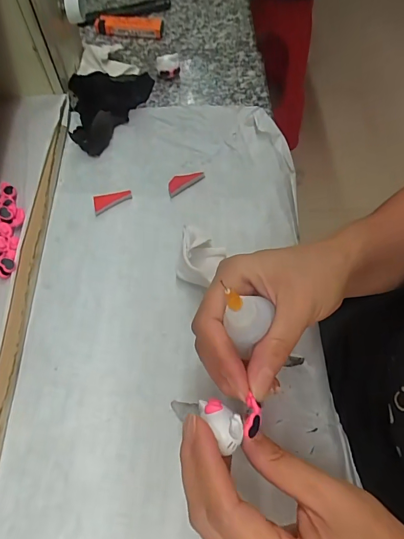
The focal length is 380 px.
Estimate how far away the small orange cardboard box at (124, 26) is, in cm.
44.1
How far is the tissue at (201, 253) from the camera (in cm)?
29.3
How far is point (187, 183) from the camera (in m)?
0.336
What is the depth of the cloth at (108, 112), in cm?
35.6
